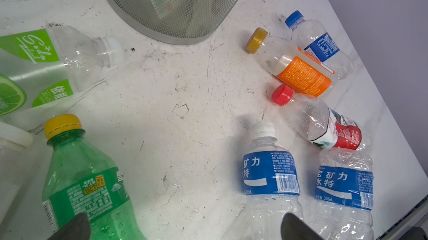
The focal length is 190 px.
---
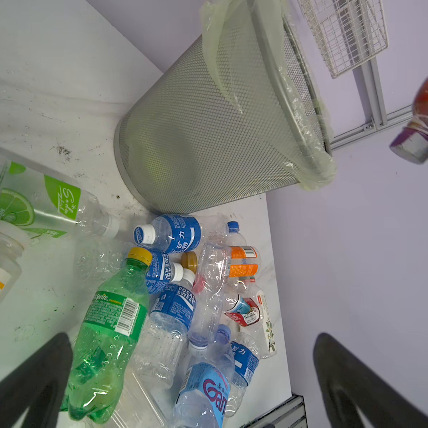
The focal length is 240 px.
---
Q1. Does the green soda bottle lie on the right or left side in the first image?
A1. left

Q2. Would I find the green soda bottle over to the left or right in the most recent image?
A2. left

